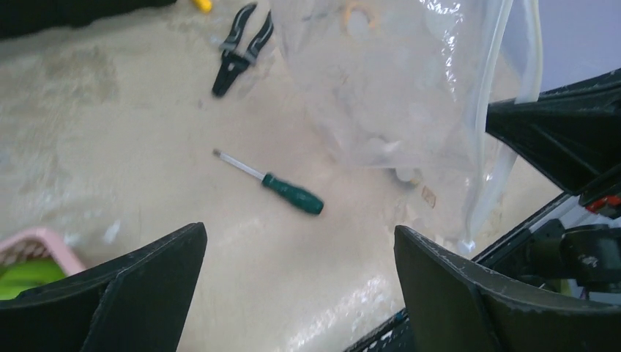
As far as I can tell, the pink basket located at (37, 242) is 0.269 meters from the camera.
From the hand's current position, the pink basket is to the left.
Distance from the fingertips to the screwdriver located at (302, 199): 0.262 meters.
